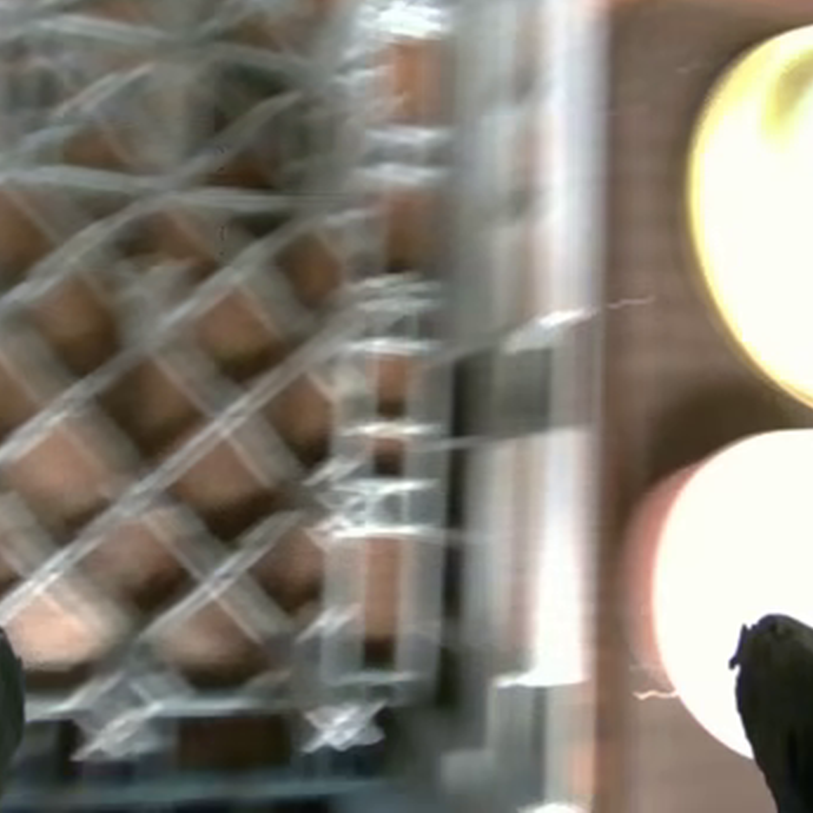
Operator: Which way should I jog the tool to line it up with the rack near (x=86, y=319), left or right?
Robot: From what I can see, left.
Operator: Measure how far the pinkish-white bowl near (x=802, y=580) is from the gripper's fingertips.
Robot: roughly 252 mm
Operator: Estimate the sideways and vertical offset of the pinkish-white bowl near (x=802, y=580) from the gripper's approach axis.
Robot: Move the gripper 162 mm right and 117 mm down.
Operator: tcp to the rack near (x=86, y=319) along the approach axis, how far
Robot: 185 mm from the fingertips.
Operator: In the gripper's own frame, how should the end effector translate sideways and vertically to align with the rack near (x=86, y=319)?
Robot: In the gripper's frame, pointing the fingers straight at the rack near (x=86, y=319) calls for a shift of 102 mm left and 25 mm down.
